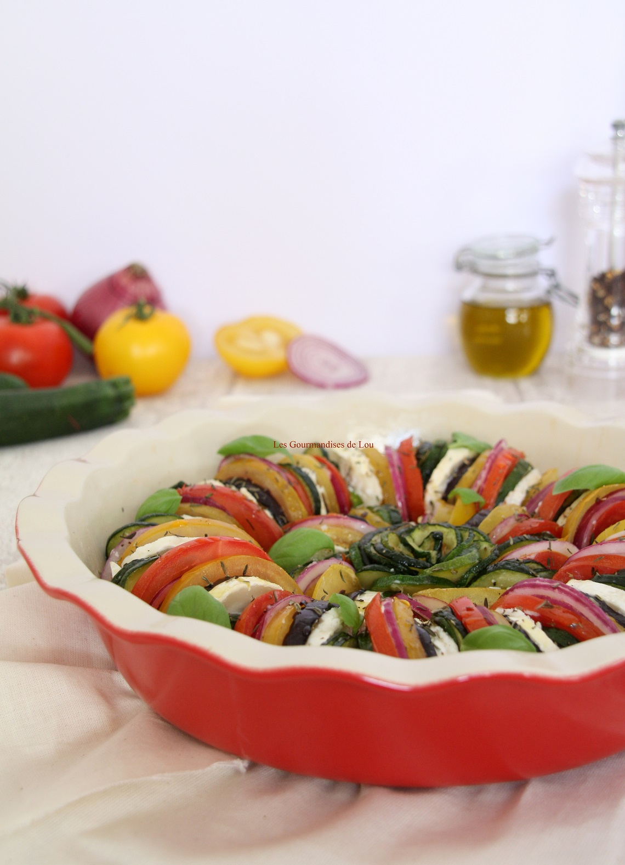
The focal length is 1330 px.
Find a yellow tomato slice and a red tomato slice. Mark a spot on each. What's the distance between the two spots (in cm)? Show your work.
Yellow tomato slice: pixel (188, 532), depth ~ 63.2 cm
Red tomato slice: pixel (188, 561), depth ~ 60.3 cm
Difference in the image plane ~ 1.2 cm
Depth difference = 63.2 - 60.3 = 2.9 cm
Straight-line distance = sqrt(difference in the image plane**2 + depth difference**2) = sqrt(1.2**2 + 2.9**2) = 3.1 cm
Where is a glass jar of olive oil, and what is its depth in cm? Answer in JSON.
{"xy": [505, 305], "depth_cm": 96.8}
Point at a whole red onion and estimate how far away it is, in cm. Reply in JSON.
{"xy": [114, 297], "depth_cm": 103.6}
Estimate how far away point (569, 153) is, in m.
1.009
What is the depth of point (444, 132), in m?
1.012
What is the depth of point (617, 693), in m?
0.534
